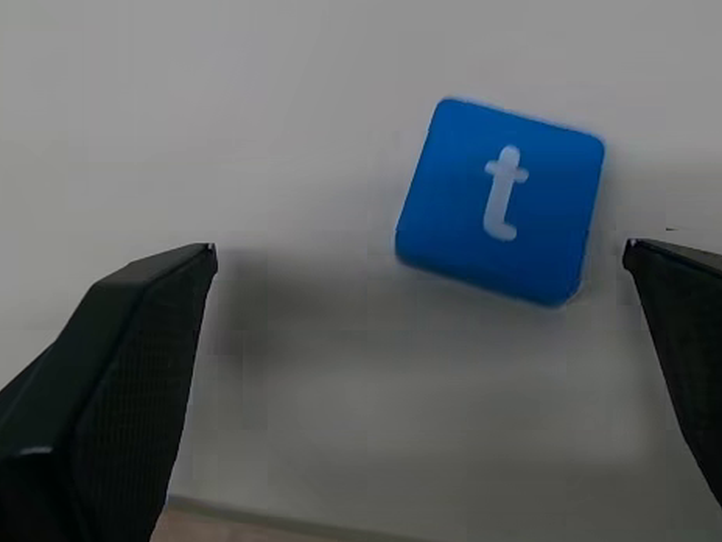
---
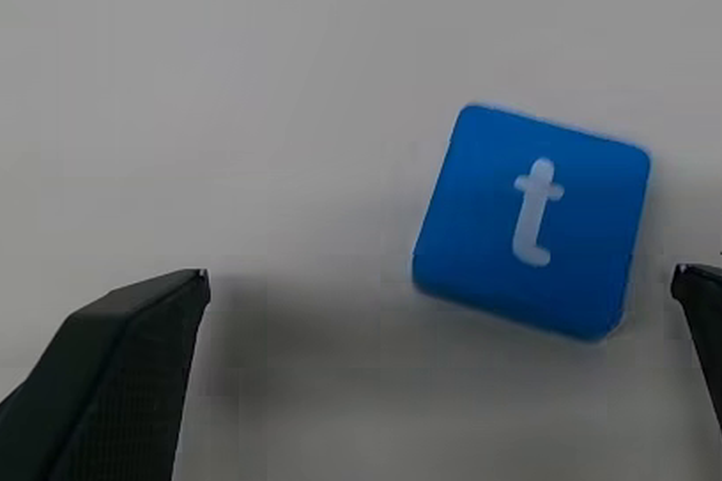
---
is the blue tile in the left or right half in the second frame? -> Right
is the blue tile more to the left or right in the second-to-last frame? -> Right
